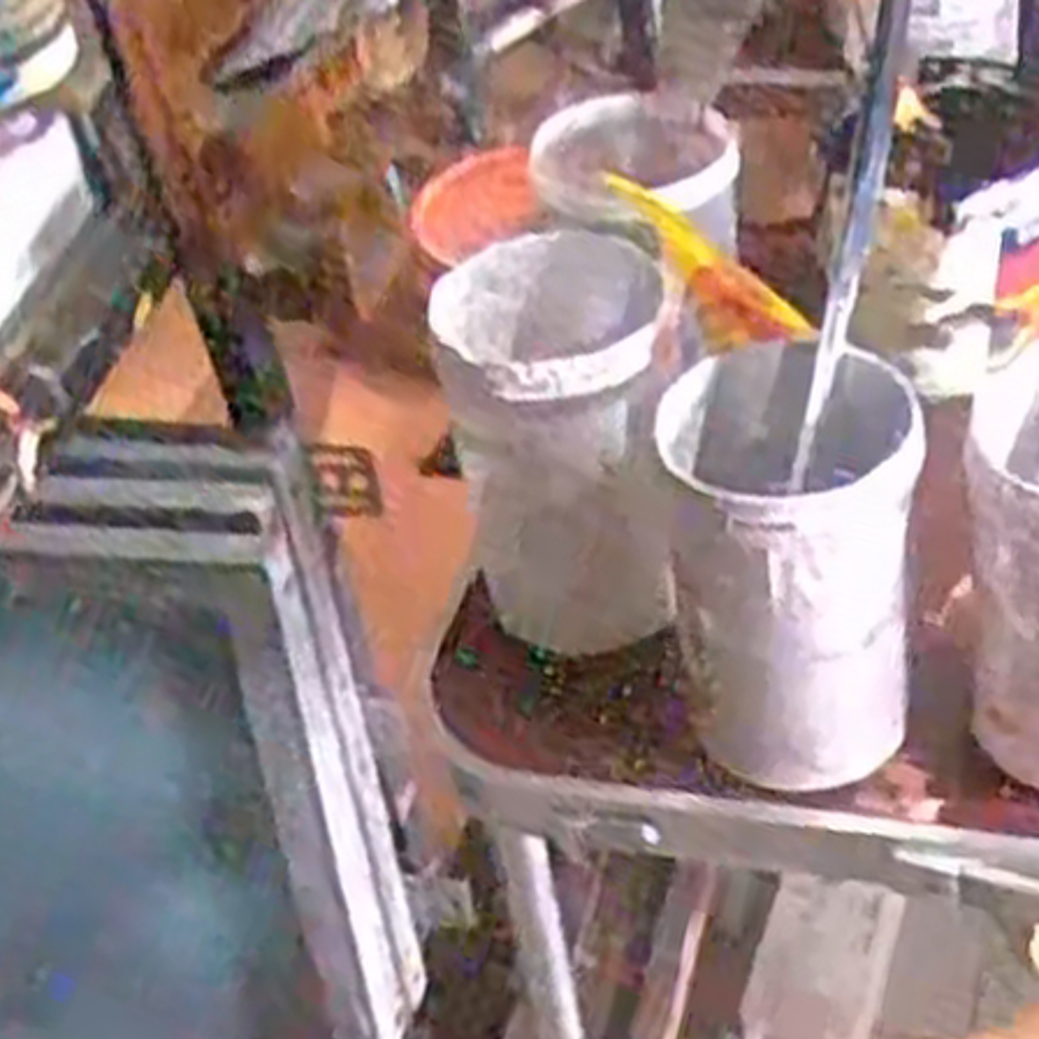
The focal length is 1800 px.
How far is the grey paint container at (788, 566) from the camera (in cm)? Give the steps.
Edges: (788, 343), (788, 792)
True span ~ 17.0 cm
Span in the image = 792 - 343 = 449 px
Depth = focal length * true span / span in the image = 1800 * 17.0 / 449 = 68.2 cm
